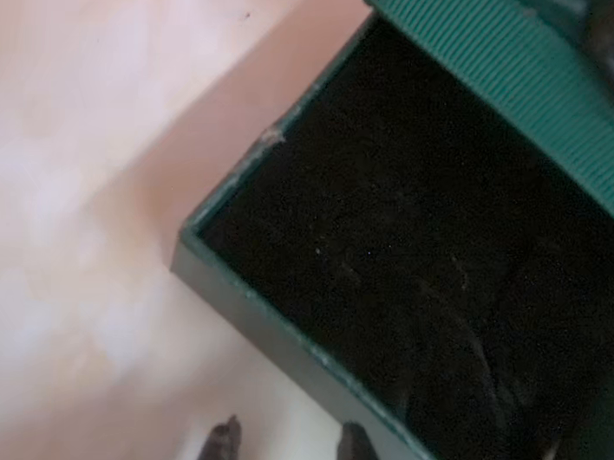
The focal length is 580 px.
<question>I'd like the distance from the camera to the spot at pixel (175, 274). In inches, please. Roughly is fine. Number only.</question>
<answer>5</answer>
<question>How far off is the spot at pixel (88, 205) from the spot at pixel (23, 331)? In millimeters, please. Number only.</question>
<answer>25</answer>
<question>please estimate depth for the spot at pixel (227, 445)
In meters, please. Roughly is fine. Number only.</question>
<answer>0.09</answer>
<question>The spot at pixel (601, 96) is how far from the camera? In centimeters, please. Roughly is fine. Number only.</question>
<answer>8</answer>
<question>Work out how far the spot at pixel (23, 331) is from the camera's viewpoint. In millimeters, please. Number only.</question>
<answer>116</answer>
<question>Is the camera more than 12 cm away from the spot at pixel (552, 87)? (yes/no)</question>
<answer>no</answer>
